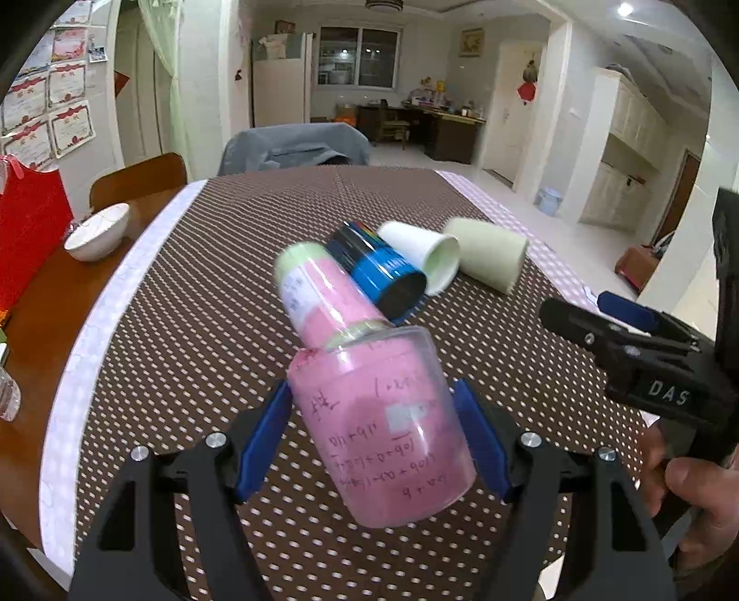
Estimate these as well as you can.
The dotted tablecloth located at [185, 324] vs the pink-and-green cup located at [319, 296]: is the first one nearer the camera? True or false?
False.
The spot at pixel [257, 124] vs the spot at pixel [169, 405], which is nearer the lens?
The spot at pixel [169, 405].
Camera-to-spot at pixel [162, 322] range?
0.257 meters.
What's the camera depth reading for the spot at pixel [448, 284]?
0.334 meters.
